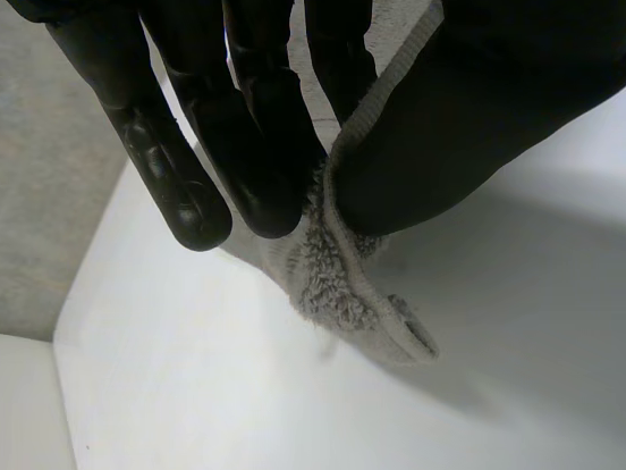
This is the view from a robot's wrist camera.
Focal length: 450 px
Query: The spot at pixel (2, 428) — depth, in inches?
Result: ~17 inches
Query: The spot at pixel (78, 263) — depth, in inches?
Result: ~27 inches
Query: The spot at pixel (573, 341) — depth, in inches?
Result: ~5 inches
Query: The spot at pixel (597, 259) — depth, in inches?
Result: ~5 inches
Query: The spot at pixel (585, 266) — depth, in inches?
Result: ~5 inches
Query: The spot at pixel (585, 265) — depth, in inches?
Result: ~5 inches
